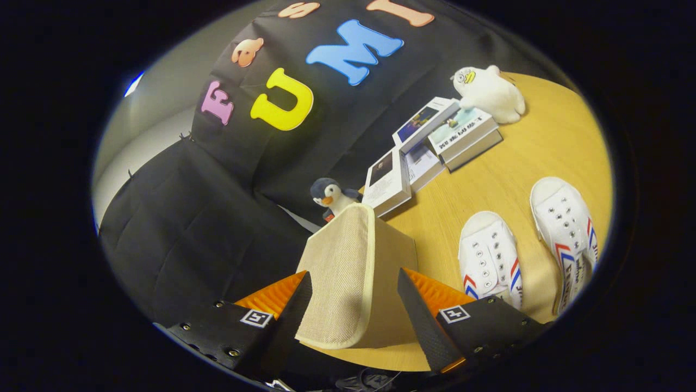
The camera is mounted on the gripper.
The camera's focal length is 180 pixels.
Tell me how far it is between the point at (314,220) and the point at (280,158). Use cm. 55.6 cm.
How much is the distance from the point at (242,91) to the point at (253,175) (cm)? 62.0 cm.
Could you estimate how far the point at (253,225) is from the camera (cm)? 90.6 cm.
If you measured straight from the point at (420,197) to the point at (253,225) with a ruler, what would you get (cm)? 89.5 cm.
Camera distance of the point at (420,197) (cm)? 44.6 cm.
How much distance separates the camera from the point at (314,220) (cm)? 125.6 cm.
